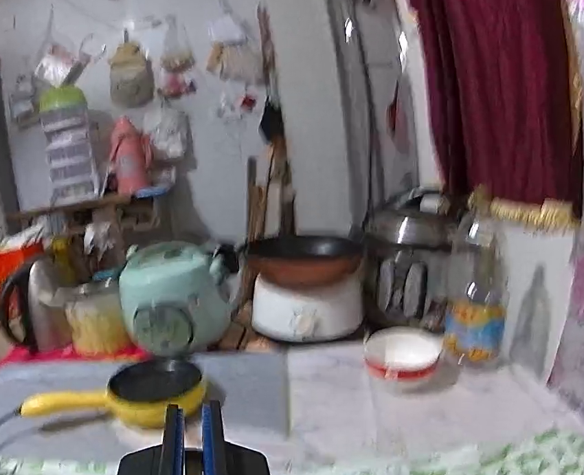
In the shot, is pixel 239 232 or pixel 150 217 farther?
pixel 239 232

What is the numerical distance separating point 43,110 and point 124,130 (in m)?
0.439

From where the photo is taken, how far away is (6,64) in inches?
78.67

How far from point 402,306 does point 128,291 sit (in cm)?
53.3

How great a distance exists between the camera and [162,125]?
2.123 metres

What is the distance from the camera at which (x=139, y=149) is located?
1.905 meters

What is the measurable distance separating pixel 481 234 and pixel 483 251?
0.092 ft

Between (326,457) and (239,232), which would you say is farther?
(239,232)

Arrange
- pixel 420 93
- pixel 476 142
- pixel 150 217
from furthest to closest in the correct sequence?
pixel 150 217 > pixel 420 93 > pixel 476 142

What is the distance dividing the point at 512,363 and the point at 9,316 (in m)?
1.074

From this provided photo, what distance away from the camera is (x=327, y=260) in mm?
767

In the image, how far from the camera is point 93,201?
6.027 ft

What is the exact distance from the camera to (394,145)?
2286 millimetres

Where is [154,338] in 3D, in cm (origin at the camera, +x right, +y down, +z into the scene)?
(-25.4, 18.6, 73.9)

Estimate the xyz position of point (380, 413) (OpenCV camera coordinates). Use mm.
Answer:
(135, 240, 555)

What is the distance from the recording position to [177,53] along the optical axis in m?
2.140

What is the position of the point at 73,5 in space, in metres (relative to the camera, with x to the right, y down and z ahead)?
(-1.172, -1.449, 2.004)

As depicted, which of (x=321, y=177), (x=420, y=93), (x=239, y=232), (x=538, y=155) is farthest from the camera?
(x=239, y=232)

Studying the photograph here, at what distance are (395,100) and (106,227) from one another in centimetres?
165.8

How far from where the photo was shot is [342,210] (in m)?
2.249

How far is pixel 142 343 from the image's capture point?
749mm

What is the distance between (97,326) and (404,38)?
118.8 centimetres

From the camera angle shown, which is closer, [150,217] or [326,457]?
[326,457]
